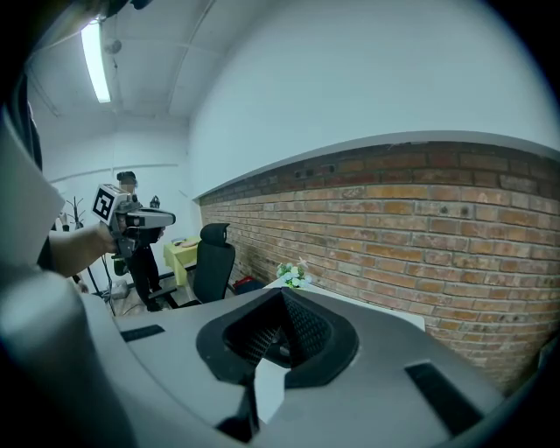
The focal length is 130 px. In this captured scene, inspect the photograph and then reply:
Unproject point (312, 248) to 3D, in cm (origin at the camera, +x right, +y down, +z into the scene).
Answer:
(16.9, 13.1, 70.7)

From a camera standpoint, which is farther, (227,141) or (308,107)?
(227,141)

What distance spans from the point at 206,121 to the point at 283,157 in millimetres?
1423

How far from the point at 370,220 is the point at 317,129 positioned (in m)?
0.415

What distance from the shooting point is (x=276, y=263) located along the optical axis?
94.8 centimetres

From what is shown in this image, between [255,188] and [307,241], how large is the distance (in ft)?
1.878

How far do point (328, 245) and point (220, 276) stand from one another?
72.6 cm

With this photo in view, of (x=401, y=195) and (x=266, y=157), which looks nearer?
(x=401, y=195)

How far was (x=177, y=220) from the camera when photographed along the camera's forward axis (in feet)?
6.773

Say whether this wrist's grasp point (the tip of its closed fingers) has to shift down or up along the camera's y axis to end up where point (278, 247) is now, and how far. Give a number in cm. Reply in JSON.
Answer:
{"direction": "down", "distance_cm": 10.5}

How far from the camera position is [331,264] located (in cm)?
64.4

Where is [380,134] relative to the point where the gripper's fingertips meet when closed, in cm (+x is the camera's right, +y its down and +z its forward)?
(30.1, -32.3, 19.0)

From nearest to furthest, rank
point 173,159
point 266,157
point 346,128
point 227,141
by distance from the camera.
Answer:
point 346,128
point 266,157
point 227,141
point 173,159

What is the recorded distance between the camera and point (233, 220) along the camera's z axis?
132.5cm

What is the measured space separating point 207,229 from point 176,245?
1.087m

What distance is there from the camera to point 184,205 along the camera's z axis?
2138mm

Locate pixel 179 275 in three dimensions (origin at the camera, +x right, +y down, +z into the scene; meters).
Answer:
(-1.209, 0.604, 1.282)

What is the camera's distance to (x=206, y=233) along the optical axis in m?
0.980

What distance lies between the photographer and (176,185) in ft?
6.609

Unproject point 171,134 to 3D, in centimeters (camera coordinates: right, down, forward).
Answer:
(-210.6, -171.1, 177.8)

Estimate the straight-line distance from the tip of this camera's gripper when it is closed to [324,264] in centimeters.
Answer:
63.4

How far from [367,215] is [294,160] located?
416 mm

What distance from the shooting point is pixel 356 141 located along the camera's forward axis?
367mm

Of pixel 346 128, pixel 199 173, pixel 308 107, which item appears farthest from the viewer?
pixel 199 173

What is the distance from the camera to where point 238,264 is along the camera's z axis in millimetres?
1424

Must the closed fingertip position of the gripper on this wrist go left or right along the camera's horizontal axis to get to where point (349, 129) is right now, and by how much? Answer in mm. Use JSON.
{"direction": "right", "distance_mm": 230}

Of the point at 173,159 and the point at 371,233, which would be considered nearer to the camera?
the point at 371,233
